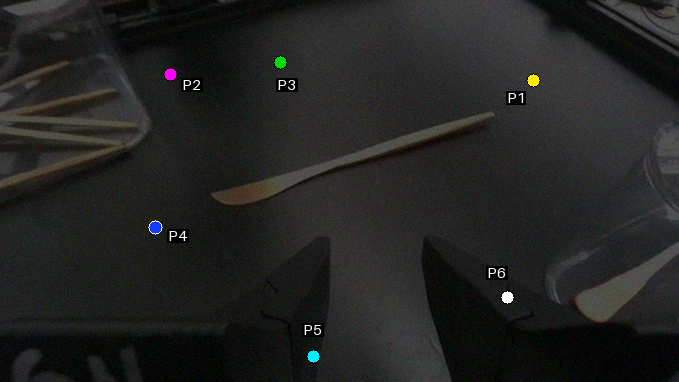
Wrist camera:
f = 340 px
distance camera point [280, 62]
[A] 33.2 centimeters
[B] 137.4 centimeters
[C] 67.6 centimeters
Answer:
A
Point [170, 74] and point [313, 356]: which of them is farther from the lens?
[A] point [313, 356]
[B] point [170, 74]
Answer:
B
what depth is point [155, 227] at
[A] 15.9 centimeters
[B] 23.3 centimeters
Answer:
B
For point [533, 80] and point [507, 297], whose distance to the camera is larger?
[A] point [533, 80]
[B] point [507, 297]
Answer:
A
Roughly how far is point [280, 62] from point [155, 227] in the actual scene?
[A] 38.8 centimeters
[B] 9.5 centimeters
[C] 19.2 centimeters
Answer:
C
